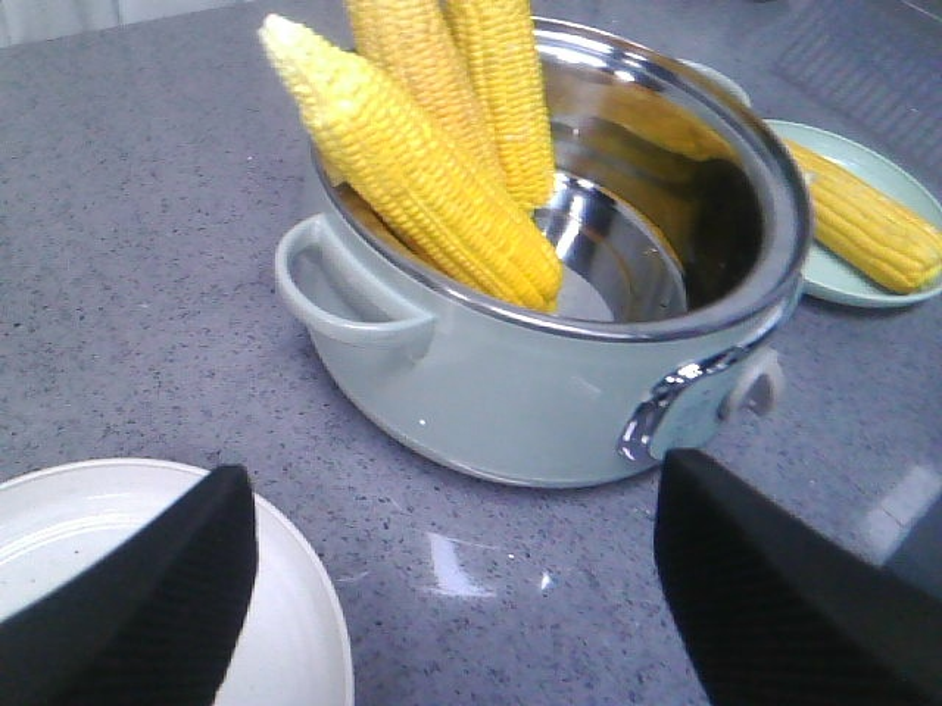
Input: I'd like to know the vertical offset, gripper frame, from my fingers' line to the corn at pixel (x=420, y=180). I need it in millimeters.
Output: 17 mm up.
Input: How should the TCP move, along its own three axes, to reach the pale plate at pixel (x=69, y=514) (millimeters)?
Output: 163 mm to the left, 122 mm down, 167 mm forward.
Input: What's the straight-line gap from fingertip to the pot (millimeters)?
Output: 345 mm.
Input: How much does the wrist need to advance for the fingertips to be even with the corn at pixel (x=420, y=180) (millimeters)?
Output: 197 mm.
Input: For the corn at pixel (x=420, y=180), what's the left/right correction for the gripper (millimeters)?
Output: 10 mm to the left.
